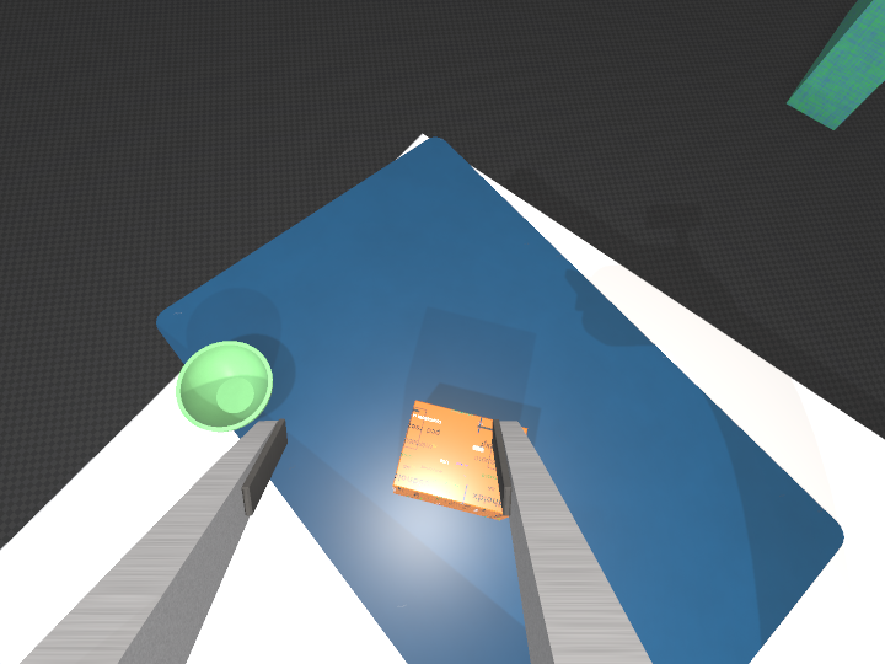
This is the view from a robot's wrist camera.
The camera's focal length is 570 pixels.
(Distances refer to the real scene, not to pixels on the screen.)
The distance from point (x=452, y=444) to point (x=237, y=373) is 22 cm.
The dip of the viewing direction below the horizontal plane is 68°.
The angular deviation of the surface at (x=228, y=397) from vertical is 90°.
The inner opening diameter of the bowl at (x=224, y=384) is 7 cm.
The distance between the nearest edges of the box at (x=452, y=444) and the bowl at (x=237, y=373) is 12 cm.
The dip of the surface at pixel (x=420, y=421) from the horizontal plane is 0°.
